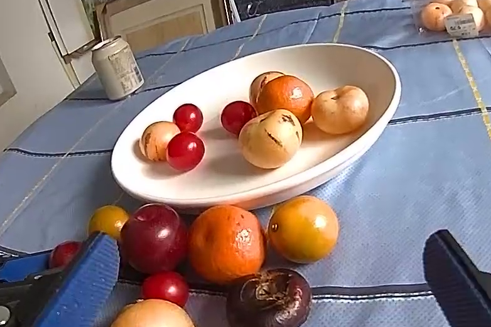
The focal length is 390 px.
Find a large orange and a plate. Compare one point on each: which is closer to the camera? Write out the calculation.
Large orange: pixel (225, 235), depth ≈ 20.0 cm
Plate: pixel (225, 179), depth ≈ 29.5 cm
Compare the depths: 20.0 < 29.5
Answer: large orange
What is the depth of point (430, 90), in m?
0.34
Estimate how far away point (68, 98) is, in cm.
64.4
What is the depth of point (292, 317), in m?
0.17
